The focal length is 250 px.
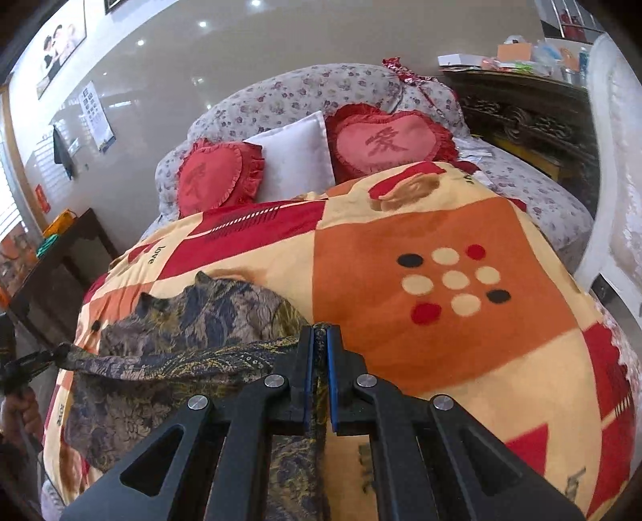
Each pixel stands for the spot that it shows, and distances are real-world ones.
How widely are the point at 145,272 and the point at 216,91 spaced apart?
3.171 feet

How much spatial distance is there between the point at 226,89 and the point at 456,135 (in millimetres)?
1017

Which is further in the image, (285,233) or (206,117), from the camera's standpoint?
(206,117)

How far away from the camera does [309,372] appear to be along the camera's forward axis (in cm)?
8.2

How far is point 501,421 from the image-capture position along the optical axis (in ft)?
0.500

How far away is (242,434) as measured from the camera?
0.170ft

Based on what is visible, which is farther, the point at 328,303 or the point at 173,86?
the point at 173,86

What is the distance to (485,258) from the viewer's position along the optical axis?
282mm

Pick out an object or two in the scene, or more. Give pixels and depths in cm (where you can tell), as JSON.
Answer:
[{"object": "white pillow", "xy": [297, 156], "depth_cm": 70.5}, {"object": "dark side table", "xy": [60, 257]}, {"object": "dark patterned garment", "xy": [209, 313], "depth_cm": 28.9}, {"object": "flowered headboard", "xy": [305, 88], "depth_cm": 71.1}]

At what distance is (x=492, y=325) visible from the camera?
216mm

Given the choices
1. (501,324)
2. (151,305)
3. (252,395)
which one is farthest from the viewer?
(151,305)

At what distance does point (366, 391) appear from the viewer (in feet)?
0.234

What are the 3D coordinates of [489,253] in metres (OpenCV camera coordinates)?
(0.233, -0.022, 0.285)

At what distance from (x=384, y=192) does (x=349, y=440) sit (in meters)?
0.416

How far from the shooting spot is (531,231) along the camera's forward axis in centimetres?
29.1

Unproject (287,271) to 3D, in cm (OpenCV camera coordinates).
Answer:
(-4.1, 0.4, 30.6)

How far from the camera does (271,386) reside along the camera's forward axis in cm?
7.3

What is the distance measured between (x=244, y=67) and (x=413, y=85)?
0.740m
